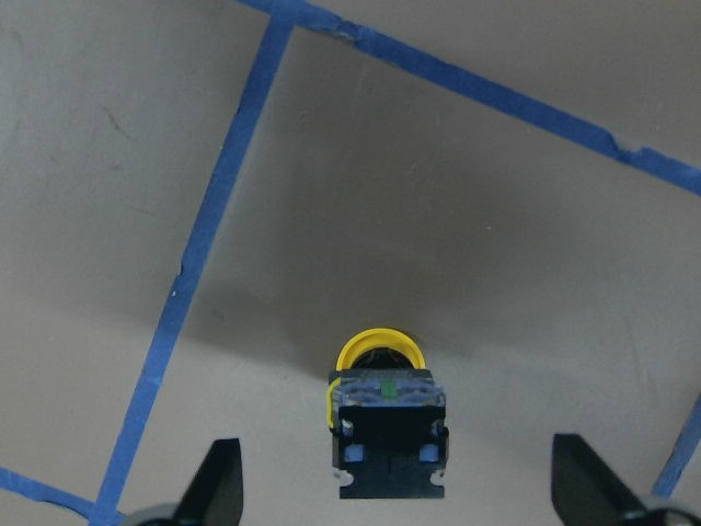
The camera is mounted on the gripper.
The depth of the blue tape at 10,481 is 9.2 inches.
